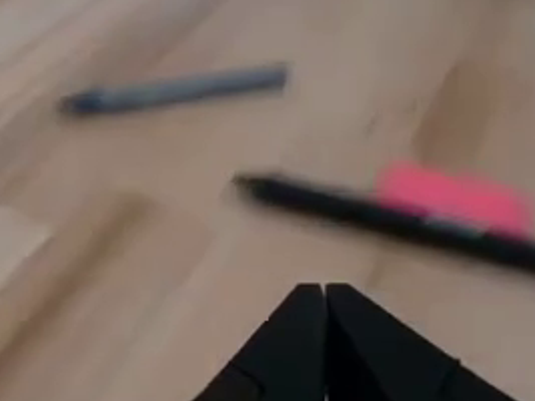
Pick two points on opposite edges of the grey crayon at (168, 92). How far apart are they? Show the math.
True size ≈ 8.9 cm
Opposite edges: (60, 106), (287, 77)
Size in pixels = √((287 − 60)² + (106 − 77)²) = 229 px
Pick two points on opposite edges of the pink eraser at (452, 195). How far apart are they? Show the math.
True size ≈ 5.2 cm
Opposite edges: (377, 178), (529, 213)
Size in pixels = √((529 − 377)² + (213 − 178)²) = 156 px
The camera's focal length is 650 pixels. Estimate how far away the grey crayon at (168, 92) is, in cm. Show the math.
Depth = focal length × true size / size in pixels = 650 × 8.9 / 229 = 25.3 cm
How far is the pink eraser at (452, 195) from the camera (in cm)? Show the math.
Depth = focal length × true size / size in pixels = 650 × 5.2 / 156 = 21.7 cm
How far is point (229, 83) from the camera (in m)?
0.259
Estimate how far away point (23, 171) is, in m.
0.218
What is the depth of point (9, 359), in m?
0.170
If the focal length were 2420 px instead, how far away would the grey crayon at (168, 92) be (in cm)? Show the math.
Depth = focal length × true size / size in pixels = 2420 × 8.9 / 229 = 94.1 cm
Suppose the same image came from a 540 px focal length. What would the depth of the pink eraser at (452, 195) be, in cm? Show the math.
Depth = focal length × true size / size in pixels = 540 × 5.2 / 156 = 18.0 cm
